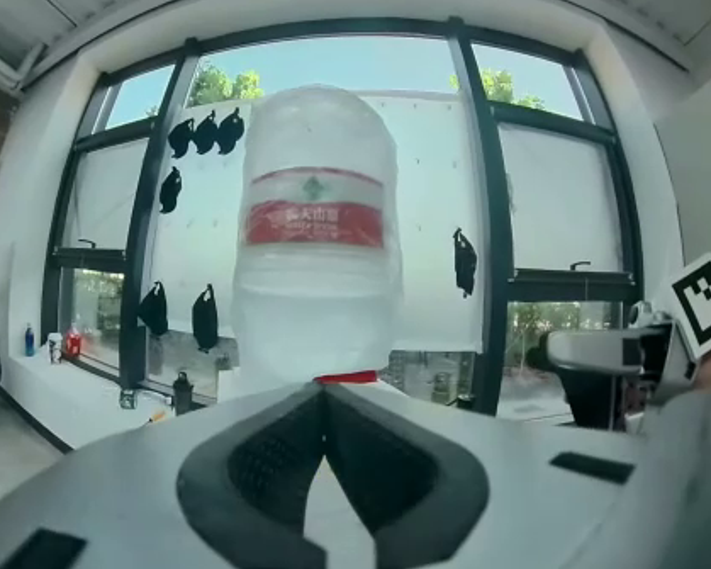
(1) Looking from the camera, how much further away is pixel (392,95) than pixel (262,301)? (Unit: metres) Reply in plain English.
Solution: The gap is 0.743 metres.
(2) distance camera pixel (530,337)
(Unit: metres) Reply in plain English.
Solution: 1.068 metres or so.
(3) Need depth of pixel (531,315) from the camera. (Unit: metres) Reply in plain English.
Solution: Close to 1.068 metres.
(4) If I'm looking through this camera, how far away is pixel (504,133)? (Unit: metres) Reply in plain English.
Solution: Estimated at 1.020 metres.
(5) Is pixel (128,243) nearer than 2 metres to the camera or not? True or false?
Solution: true
(6) How distant is pixel (128,243) from pixel (392,95)? (Unit: metres) Reply in plain English.
Solution: I get 1.554 metres.
